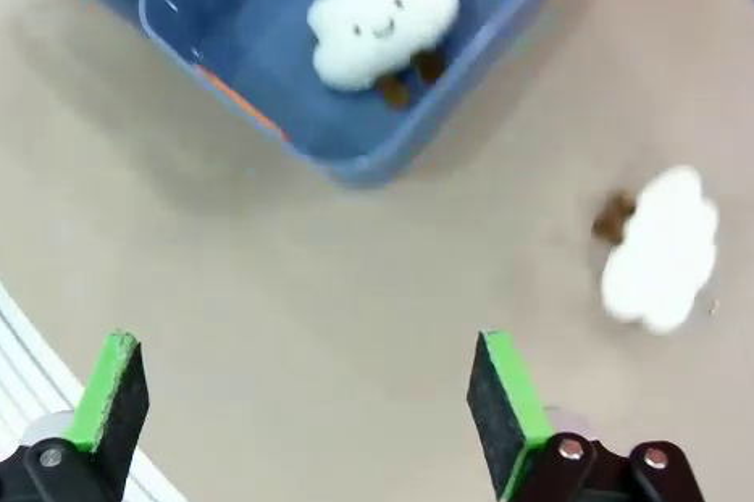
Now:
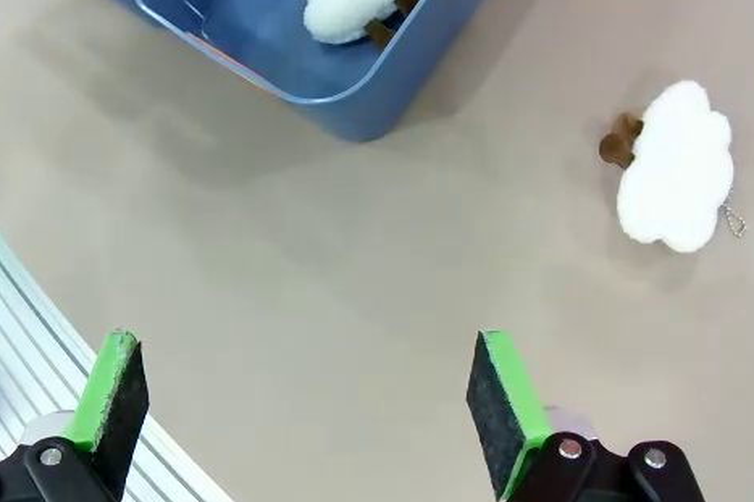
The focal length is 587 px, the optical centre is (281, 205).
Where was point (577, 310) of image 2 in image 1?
[551, 377]
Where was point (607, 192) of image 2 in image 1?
[594, 268]
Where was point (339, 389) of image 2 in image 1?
[320, 433]
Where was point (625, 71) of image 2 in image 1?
[624, 151]
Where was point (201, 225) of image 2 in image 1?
[188, 257]
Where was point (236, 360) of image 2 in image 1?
[218, 396]
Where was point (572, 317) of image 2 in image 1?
[546, 382]
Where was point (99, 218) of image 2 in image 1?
[79, 236]
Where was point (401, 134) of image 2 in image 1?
[400, 189]
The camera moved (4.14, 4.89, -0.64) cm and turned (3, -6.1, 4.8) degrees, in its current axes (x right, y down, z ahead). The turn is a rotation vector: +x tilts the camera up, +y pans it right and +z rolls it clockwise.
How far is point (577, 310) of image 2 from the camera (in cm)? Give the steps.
In image 1: (551, 377)
Lens distortion: too large to triangulate
Depth by eye: about 32.7 cm
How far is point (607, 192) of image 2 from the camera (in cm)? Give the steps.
In image 1: (594, 268)
Lens distortion: too large to triangulate
Depth by eye: about 33.4 cm
